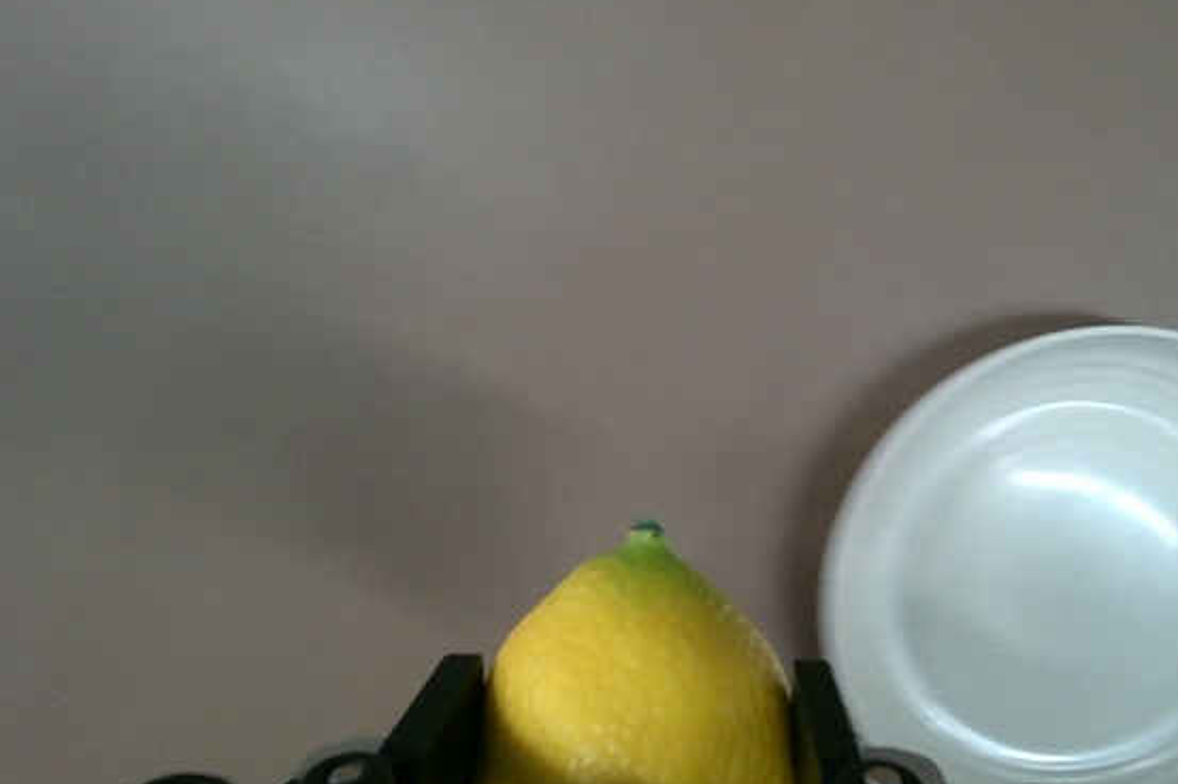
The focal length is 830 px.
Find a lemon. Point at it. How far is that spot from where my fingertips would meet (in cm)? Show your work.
Where the fingertips would meet: pixel (636, 722), depth ≈ 16.4 cm
Lemon: pixel (635, 782), depth ≈ 12.8 cm
Ahead = object depth - fingertip depth = 12.8 - 16.4 = -3.6 cm
Right of the fingertips ≈ 0.2 cm
Down from the fingertips ≈ -0.4 cm
Total distance = sqrt(ahead^2 + right^2 + down^2) = sqrt((-3.6)^2 + 0.2^2 + (-0.4)^2) = 3.6 cm
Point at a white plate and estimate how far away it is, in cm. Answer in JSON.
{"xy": [1091, 591], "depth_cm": 31.0}
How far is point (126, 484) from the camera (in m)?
0.309
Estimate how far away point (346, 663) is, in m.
0.320
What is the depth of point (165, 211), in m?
0.297
